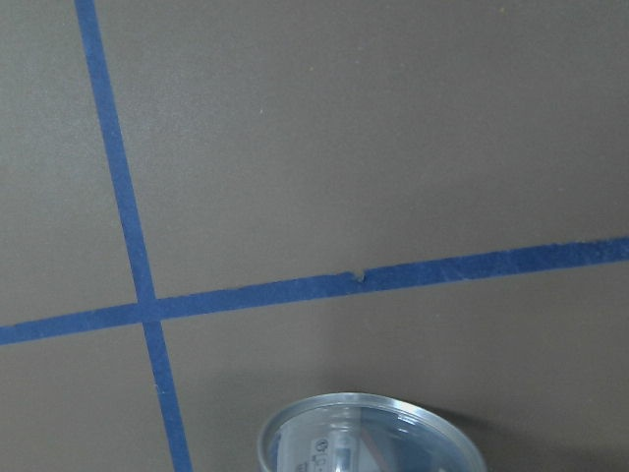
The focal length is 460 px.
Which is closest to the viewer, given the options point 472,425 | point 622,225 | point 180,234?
point 622,225

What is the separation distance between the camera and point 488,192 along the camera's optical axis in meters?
0.176

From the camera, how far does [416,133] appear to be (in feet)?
0.592

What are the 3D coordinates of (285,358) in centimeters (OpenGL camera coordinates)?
(-1.3, -5.4, -20.4)

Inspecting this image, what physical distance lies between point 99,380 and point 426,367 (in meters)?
0.161

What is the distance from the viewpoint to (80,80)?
0.215 metres

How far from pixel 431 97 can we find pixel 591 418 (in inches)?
5.46

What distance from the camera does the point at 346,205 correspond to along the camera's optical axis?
0.190 m

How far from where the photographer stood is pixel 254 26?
7.56 inches

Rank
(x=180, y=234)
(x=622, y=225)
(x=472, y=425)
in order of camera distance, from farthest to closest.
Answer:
(x=180, y=234) > (x=472, y=425) > (x=622, y=225)

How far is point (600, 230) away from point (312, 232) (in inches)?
4.34

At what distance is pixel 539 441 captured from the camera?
0.181 m

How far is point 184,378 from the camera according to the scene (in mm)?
217

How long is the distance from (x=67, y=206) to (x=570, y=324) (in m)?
0.230

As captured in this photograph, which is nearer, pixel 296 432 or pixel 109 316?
pixel 296 432

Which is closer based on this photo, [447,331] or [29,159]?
[447,331]

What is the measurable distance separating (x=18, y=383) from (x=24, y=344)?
0.023 meters

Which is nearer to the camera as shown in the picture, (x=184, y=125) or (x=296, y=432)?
(x=296, y=432)

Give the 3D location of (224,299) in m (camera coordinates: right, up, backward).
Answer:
(-0.041, -0.028, -0.208)

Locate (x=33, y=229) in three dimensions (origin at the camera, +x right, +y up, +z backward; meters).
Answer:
(-0.142, 0.004, -0.230)

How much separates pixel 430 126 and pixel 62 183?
0.175 meters

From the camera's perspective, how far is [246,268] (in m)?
0.204

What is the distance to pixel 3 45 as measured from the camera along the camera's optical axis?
0.224 meters
